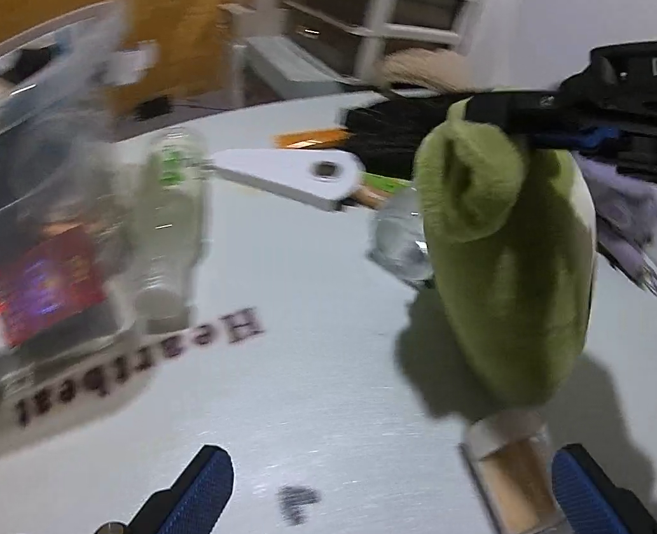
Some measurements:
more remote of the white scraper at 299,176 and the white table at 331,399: the white scraper
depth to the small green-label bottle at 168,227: 28.7 centimetres
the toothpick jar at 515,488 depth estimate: 18.0 centimetres
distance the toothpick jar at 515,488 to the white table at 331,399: 13.3 centimetres
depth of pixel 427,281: 32.3 centimetres
